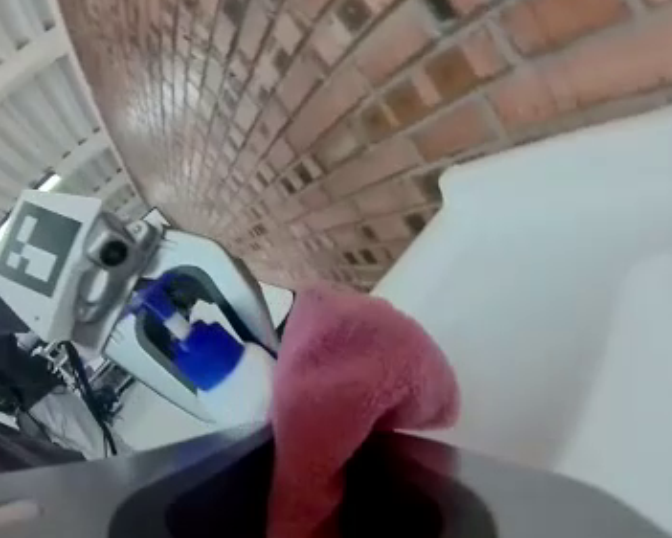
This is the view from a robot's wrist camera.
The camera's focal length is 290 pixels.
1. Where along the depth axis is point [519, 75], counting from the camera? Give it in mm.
approximately 231 mm
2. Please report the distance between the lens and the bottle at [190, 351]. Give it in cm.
approximately 11.1 cm
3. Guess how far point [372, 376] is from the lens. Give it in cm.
approximately 8.4 cm
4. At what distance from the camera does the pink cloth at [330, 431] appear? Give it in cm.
approximately 7.6 cm
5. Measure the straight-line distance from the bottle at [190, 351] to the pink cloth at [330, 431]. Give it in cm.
approximately 7.1 cm
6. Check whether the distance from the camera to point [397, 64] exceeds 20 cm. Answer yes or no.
yes
